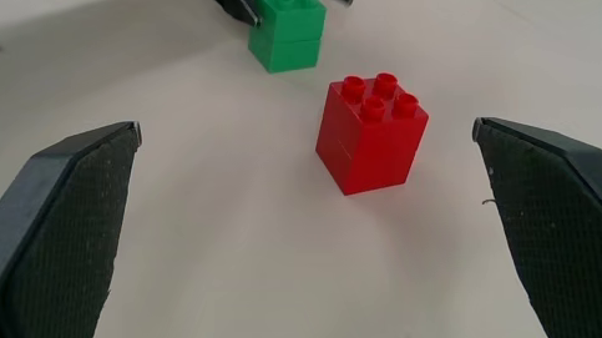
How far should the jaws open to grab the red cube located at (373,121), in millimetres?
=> The estimated width of the red cube located at (373,121) is 42 millimetres.
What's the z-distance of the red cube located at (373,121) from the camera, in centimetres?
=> The red cube located at (373,121) appears at a camera distance of 19.1 centimetres.
